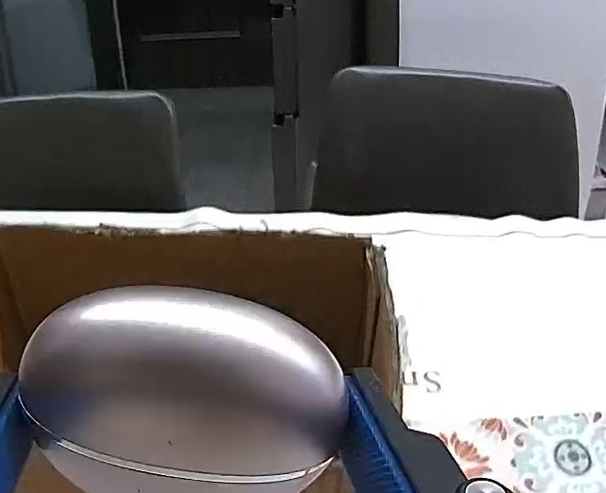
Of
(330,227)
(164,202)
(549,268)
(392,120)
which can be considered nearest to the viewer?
(549,268)

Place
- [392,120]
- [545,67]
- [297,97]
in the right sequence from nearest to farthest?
[392,120], [545,67], [297,97]

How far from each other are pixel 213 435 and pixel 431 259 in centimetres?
49.5

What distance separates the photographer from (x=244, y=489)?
9.6 centimetres

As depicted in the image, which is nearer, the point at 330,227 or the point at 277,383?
the point at 277,383

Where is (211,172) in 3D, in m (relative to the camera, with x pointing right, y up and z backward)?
(-0.378, 0.307, -2.392)

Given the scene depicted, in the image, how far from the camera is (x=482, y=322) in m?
0.482

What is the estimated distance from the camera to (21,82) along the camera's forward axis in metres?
1.483

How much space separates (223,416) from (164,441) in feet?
0.035

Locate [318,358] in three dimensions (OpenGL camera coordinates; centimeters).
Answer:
(0.3, -2.0, -10.2)

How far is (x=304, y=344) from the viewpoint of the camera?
0.102 metres

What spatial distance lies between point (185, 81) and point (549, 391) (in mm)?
3166

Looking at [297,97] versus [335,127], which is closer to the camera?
[335,127]

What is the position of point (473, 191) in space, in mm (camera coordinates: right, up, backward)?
(234, 72, -769)

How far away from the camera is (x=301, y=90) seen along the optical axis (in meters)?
1.622

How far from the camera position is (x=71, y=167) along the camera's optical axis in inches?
26.98

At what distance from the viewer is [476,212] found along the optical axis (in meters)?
0.772

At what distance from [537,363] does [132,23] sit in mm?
3200

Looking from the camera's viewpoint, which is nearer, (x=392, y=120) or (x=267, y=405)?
(x=267, y=405)

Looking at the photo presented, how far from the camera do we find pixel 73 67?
4.807 ft

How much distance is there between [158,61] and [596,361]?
3.172 metres

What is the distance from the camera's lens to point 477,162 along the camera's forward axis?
2.506 ft

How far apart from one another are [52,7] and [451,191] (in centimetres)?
118.8
